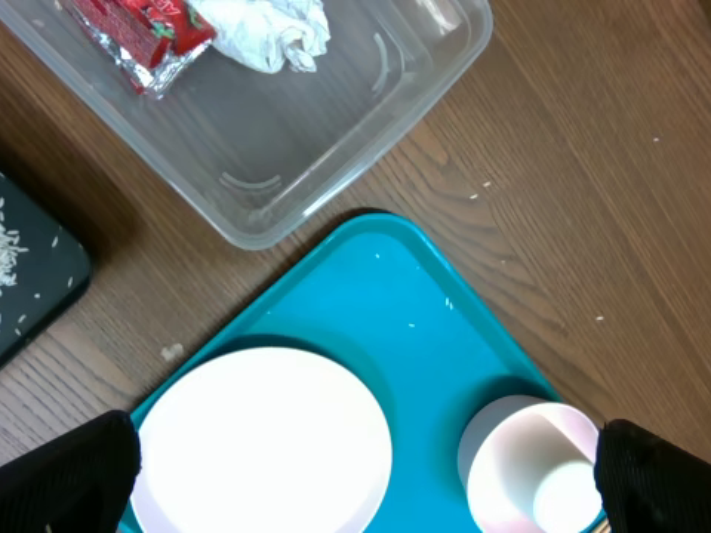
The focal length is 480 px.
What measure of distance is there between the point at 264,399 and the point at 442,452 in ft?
0.52

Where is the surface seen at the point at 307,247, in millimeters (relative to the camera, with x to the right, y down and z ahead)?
(-34, -13, 348)

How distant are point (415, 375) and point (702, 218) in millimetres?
300

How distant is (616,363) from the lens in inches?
16.76

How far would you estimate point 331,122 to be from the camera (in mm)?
338

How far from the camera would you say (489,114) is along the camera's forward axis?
0.37m

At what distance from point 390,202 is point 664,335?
0.958 ft

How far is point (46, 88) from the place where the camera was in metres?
0.30

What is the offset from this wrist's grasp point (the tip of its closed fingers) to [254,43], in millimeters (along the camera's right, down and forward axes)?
(-61, -164, 186)

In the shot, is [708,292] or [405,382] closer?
[405,382]

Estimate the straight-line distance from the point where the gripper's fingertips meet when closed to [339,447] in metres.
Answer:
0.29

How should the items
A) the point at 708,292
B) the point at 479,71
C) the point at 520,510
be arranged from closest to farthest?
the point at 520,510, the point at 479,71, the point at 708,292

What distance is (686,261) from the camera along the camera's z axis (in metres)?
0.43

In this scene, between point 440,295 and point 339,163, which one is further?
point 440,295

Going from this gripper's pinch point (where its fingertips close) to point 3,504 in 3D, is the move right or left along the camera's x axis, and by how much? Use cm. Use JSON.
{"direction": "left", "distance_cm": 4.7}

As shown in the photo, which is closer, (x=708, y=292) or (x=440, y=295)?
(x=440, y=295)

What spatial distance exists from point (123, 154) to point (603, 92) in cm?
36.5

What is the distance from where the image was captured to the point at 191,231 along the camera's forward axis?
33.1cm

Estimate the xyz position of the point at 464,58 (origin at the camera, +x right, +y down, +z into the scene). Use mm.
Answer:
(78, -149, 343)

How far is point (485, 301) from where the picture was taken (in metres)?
0.39

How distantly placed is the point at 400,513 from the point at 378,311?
0.576ft

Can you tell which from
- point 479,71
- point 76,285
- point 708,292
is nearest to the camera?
point 76,285

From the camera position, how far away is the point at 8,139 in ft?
0.99

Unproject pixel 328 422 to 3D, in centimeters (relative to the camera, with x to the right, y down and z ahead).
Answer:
(-2.1, 11.8, 36.4)

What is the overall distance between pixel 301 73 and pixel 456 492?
1.169ft

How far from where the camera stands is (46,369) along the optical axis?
32.5 cm

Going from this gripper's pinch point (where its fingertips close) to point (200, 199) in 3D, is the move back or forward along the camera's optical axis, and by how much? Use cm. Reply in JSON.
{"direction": "forward", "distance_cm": 22.7}
